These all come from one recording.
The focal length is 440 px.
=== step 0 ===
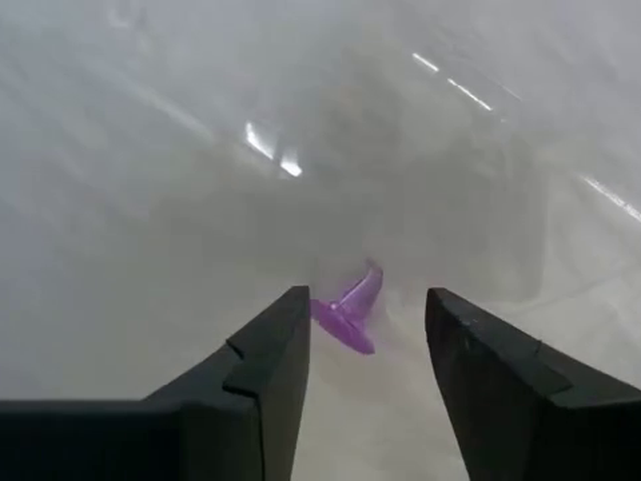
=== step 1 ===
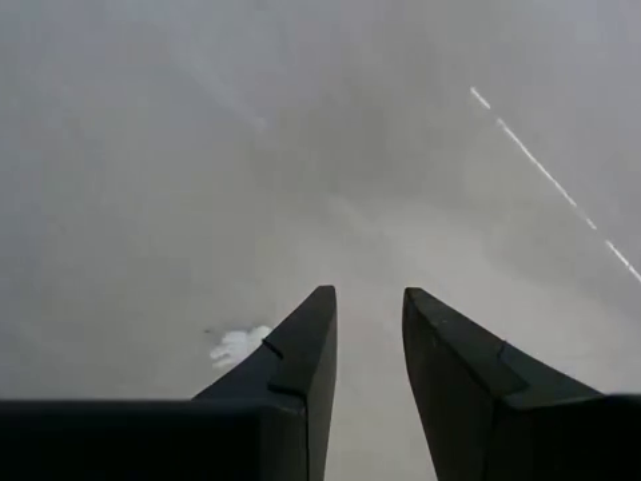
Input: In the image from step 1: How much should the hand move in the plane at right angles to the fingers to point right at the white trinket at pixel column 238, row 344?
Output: 6.4 centimetres left and 8.0 centimetres down
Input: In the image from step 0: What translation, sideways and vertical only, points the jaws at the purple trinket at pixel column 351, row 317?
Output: 0.6 centimetres left and 0.8 centimetres down
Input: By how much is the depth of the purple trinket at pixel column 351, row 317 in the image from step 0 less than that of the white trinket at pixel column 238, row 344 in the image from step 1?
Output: 11.3 centimetres
